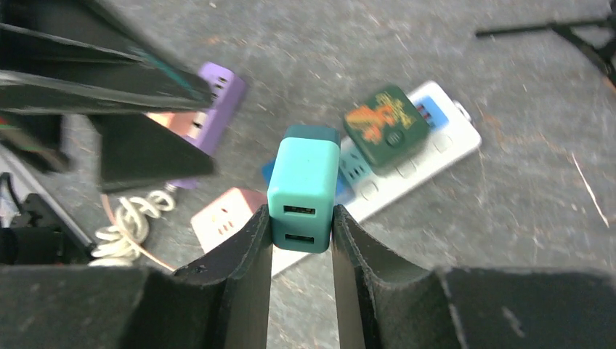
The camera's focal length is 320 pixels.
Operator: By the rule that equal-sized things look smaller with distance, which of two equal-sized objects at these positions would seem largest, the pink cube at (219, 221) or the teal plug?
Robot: the teal plug
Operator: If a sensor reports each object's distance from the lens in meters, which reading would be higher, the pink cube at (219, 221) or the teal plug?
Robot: the pink cube
